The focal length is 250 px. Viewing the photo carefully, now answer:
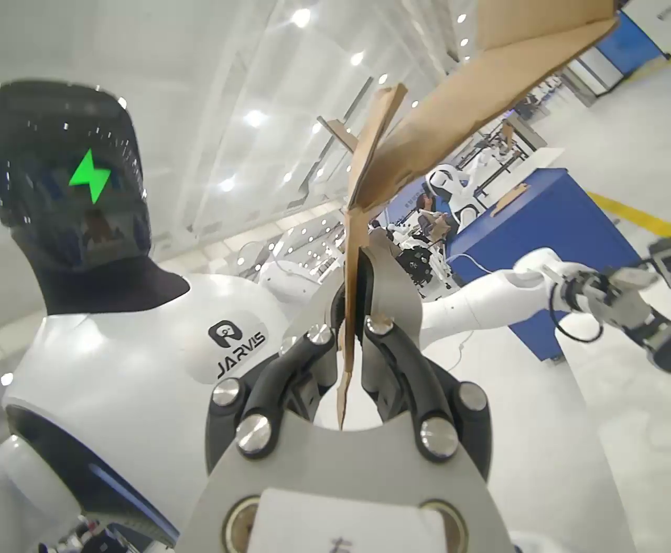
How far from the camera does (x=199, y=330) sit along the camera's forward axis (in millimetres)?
264

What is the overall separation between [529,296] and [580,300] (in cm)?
7.6

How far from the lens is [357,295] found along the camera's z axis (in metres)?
0.113

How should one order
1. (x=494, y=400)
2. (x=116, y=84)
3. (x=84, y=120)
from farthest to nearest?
1. (x=116, y=84)
2. (x=494, y=400)
3. (x=84, y=120)

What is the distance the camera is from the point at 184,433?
210mm

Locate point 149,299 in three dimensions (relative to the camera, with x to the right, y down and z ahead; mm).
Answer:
(-228, 38, 281)

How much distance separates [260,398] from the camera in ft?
0.220

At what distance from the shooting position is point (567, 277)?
15.54 inches

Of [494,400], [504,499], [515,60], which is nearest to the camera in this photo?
[515,60]

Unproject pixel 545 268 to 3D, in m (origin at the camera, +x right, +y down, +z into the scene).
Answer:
(0.351, 0.002, 0.435)

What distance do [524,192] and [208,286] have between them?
4.979ft

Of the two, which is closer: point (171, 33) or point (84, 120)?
point (84, 120)

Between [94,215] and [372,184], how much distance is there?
1.109ft

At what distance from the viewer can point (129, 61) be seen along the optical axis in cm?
264.3

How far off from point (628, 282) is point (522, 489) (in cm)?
127.5

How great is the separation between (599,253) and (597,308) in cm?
108.3

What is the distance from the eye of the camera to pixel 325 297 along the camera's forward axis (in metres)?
0.107

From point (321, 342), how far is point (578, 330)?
0.711 meters

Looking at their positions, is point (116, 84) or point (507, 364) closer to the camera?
point (507, 364)

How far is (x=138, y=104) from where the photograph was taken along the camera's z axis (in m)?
2.994

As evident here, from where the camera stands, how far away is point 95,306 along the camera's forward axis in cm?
26.0

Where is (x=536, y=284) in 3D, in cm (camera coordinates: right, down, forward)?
(33.9, 3.0, 44.2)

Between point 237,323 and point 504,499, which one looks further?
point 504,499
